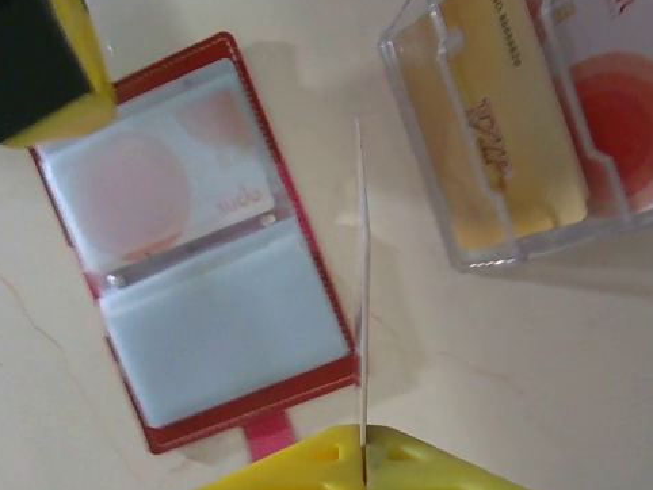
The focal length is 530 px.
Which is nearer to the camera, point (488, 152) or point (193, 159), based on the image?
point (488, 152)

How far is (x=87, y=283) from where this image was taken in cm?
24.3

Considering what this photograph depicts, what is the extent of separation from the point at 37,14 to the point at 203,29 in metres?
0.094

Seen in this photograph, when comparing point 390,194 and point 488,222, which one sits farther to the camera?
point 390,194

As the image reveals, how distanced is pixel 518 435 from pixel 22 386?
224 millimetres

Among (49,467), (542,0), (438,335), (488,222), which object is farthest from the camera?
(49,467)

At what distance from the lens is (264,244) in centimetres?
22.3

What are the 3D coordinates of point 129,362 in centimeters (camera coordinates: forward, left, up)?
(23.2, 8.4, -5.0)

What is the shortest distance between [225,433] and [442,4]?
7.73 inches

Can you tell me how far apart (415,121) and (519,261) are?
0.072 meters

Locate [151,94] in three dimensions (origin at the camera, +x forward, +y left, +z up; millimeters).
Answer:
(229, 73, 63)

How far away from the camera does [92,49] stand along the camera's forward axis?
193 millimetres

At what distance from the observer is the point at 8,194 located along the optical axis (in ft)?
0.814

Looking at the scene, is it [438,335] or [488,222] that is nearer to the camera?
[488,222]

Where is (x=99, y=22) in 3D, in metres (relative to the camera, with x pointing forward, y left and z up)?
(0.240, 0.099, 0.097)

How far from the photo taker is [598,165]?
0.556 ft

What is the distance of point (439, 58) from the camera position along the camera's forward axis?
0.199 m

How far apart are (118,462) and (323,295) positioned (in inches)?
4.88

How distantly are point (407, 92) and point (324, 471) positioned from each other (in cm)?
17.9

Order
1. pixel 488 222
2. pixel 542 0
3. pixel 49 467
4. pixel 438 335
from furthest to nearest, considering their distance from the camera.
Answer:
pixel 49 467 > pixel 438 335 > pixel 488 222 > pixel 542 0

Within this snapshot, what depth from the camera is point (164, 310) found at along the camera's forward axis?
22.9 cm

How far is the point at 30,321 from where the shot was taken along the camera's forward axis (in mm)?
248

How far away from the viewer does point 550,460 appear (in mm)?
216
